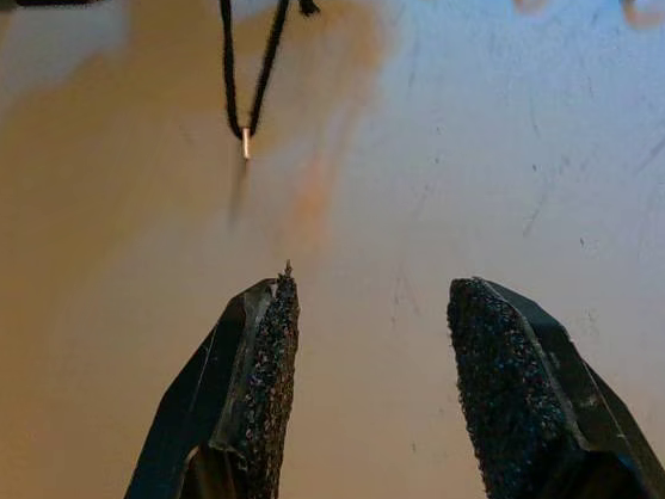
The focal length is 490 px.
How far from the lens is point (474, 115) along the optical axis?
209 millimetres

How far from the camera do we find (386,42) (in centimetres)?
21.2

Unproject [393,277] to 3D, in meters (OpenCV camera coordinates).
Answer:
(0.031, 0.014, 0.249)

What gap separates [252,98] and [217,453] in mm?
204

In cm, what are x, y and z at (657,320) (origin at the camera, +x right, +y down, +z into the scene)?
(14.0, 3.0, 20.9)

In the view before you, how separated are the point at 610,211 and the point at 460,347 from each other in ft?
0.440

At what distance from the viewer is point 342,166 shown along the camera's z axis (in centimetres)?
23.9

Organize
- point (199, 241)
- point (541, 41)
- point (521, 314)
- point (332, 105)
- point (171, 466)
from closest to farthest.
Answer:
point (171, 466), point (521, 314), point (541, 41), point (332, 105), point (199, 241)

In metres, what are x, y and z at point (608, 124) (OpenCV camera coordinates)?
(0.110, -0.050, 0.191)

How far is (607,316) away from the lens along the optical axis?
0.216 m

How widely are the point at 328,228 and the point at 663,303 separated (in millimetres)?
154

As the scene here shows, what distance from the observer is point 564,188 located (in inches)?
8.08

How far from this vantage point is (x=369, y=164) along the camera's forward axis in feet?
0.766

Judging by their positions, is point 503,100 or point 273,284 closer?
point 273,284

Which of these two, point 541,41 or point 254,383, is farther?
point 541,41

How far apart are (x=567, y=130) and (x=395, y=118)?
0.239ft

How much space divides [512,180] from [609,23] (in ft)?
0.226

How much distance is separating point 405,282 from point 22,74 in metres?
0.259

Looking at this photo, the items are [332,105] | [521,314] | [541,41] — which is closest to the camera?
[521,314]

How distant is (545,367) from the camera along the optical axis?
76 mm

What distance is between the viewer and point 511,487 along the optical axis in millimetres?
79

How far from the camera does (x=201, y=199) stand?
0.900 feet

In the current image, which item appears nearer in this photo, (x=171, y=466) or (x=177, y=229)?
(x=171, y=466)
